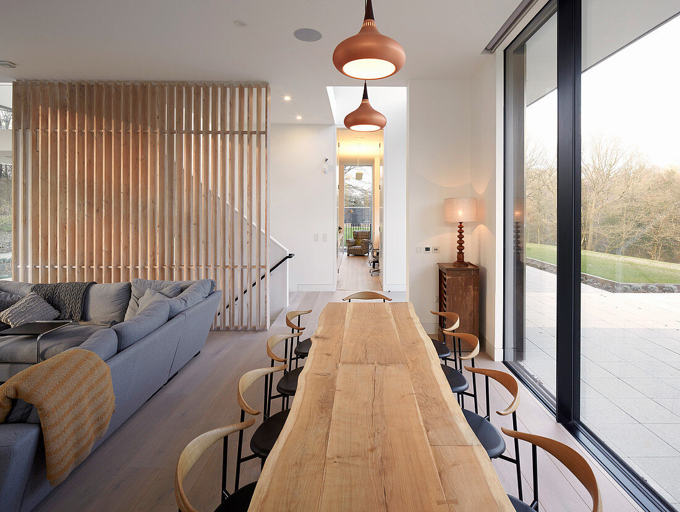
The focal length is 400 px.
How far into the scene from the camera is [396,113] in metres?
7.93

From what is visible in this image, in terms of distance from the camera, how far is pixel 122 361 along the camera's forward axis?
2557 millimetres

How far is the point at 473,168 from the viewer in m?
4.85

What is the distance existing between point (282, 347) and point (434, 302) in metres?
1.98

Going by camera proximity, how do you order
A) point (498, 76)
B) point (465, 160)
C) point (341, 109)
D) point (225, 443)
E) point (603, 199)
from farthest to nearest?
point (341, 109) → point (465, 160) → point (498, 76) → point (603, 199) → point (225, 443)

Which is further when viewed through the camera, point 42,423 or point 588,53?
point 588,53

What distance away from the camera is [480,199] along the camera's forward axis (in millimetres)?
4578

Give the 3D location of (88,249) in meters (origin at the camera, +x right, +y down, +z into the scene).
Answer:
(-3.28, -0.08, 5.24)

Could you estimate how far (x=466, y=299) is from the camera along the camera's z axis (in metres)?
4.42

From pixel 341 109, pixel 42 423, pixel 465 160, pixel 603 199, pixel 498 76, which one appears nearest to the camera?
pixel 42 423

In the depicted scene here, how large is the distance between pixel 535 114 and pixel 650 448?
8.45 feet

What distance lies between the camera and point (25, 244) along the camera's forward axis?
17.1ft

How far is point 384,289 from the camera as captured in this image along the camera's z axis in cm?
814

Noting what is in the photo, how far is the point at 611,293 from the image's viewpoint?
2324mm

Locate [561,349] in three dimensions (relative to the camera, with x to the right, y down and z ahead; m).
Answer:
(1.56, 0.66, 2.82)

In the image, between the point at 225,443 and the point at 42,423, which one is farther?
the point at 42,423

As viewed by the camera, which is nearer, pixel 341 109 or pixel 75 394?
pixel 75 394

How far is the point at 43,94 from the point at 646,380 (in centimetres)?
681

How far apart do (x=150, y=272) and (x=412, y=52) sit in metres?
4.14

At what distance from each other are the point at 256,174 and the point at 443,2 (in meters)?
2.94

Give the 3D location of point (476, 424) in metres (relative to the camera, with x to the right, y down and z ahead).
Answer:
(0.62, 0.76, 1.82)

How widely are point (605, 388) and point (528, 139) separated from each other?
7.06 feet

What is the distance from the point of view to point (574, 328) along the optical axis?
2707 mm
